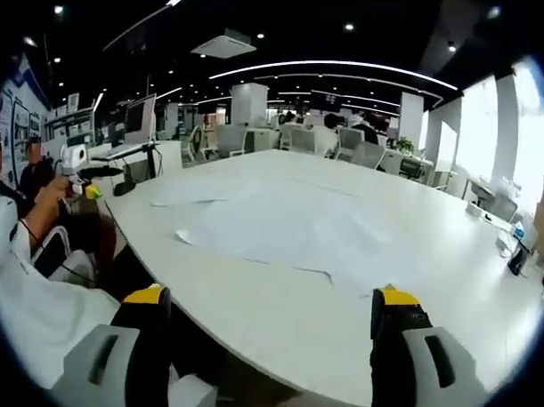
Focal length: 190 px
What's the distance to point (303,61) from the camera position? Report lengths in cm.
About 346 centimeters.

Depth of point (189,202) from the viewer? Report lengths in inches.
About 19 inches from the camera.

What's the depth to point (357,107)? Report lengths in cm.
Looks like 541 centimeters.

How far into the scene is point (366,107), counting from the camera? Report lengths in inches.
Roughly 207 inches.

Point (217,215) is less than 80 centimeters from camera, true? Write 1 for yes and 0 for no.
1

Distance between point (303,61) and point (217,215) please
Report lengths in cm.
I get 463 centimeters.

